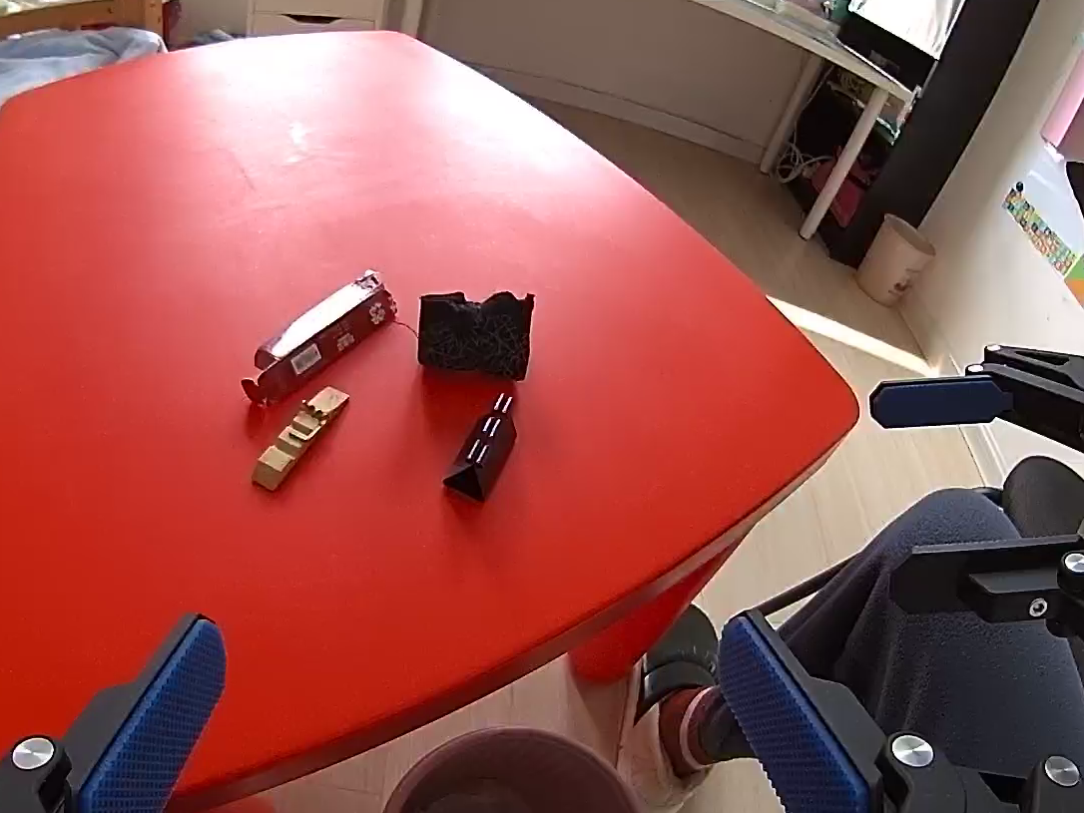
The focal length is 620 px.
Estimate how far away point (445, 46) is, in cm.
172.4
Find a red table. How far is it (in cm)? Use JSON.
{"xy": [366, 178], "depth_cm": 40.2}
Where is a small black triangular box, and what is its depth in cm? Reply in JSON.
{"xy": [483, 450], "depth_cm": 24.2}
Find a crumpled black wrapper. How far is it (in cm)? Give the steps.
Location: (476, 335)
Opposite edges: (417, 329), (530, 339)
Apparent size = √((530 − 417)² + (339 − 329)²) = 113 px
Real size ≈ 5.4 cm
Depth = focal length × real size ÷ apparent size = 620 × 5.4 ÷ 113 = 29.6 cm
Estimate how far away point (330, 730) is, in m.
0.187
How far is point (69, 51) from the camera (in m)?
0.637
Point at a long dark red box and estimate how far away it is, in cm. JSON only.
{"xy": [321, 337], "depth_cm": 27.9}
